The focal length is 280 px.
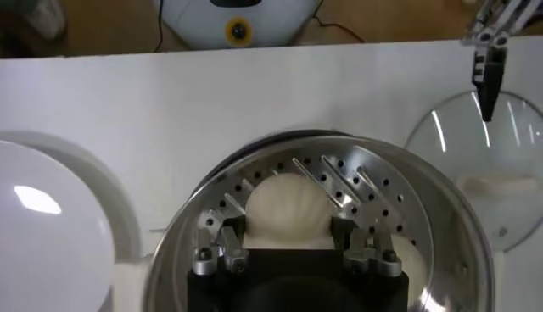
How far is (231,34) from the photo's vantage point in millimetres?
880

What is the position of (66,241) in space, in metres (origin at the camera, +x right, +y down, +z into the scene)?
(-0.309, 0.125, 0.409)

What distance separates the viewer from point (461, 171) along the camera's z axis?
1.510ft

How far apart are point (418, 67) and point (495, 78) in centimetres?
22.5

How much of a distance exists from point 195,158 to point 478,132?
460mm

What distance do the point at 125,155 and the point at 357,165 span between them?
32.8cm

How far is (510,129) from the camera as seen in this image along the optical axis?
0.459 meters

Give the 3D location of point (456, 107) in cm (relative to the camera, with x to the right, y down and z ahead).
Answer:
(29.5, -8.1, 44.7)

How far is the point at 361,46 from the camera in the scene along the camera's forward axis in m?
0.425

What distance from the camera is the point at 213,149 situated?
418mm

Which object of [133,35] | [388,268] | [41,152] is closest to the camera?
[388,268]

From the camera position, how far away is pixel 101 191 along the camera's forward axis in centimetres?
41.0

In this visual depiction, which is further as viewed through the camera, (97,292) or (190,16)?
(190,16)

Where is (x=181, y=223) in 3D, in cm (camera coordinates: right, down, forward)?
(-7.7, 5.5, 23.1)

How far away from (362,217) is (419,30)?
1.148 meters

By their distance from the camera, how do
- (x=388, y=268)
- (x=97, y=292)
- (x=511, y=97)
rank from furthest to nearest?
(x=511, y=97) → (x=97, y=292) → (x=388, y=268)

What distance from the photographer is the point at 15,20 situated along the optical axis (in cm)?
101.2

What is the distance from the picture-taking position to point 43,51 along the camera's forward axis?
1.031 meters

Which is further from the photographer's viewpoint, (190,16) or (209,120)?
(190,16)

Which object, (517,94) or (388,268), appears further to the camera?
(517,94)

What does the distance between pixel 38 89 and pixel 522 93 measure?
74.4cm

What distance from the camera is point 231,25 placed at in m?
0.868

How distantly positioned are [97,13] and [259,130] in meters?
1.031
